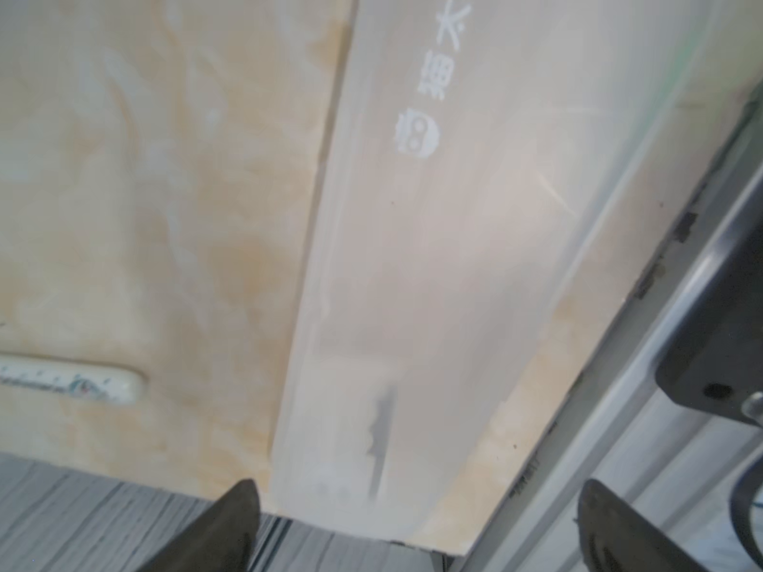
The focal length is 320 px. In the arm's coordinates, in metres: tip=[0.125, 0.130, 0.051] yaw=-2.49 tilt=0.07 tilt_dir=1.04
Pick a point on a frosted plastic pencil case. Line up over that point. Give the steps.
Frosted plastic pencil case: pixel (434, 251)
Spot straight below the gripper: (412, 379)
Gap right in the image ≈ 0.008 m
Gap up in the image ≈ 0.052 m
Image right, in the arm's axes = (cos(yaw), sin(yaw)) = (cos(-2.49), sin(-2.49)) = (-0.795, -0.606)
Image up, in the arm's axes = (-sin(yaw), cos(yaw)) = (0.606, -0.795)
Move = gap right × image right + gap up × image up = 0.008 × (-0.795, -0.606) + 0.052 × (0.606, -0.795) = (0.025, -0.046) m
New position = tip + move = (0.125, 0.130) + (0.025, -0.046) = (0.150, 0.084) m
Length of the move = √(0.025² + (-0.046)²) = 0.052 m
Already lined up (within 0.02 m)? 0.052 ≥ 0.02, so no
